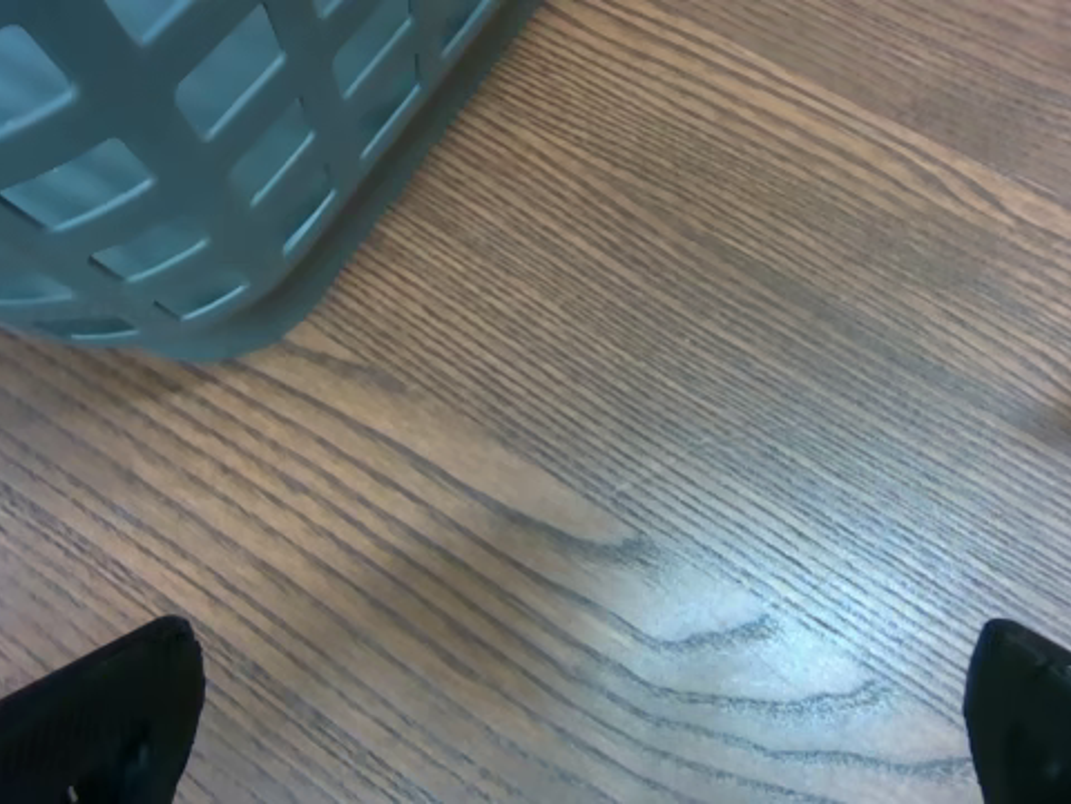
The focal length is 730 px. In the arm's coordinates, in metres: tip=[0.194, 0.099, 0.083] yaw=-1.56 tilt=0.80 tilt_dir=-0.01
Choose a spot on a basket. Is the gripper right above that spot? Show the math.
Basket: at (121, 148)
Going straight down, the gripper lands at: (562, 661)
Offset right in the picture: about -0.075 m
Offset up in the picture: about 0.079 m
Picture right, in the arm's axes = (cos(yaw), sin(yaw)) = (cos(-1.56), sin(-1.56)) = (0.011, -1.000)
Picture up, in the arm's axes = (-sin(yaw), cos(yaw)) = (1.000, 0.011)
Move = offset right * picture right + offset up * picture up = -0.075 * (0.011, -1.000) + 0.079 * (1.000, 0.011) = (0.078, 0.076) m
New position = tip + move = (0.194, 0.099) + (0.078, 0.076) = (0.272, 0.175) m
Distance to move = sqrt(0.078^2 + 0.076^2) = 0.109 m
Lined up (within 0.02 m)? 0.109 >= 0.02, so no
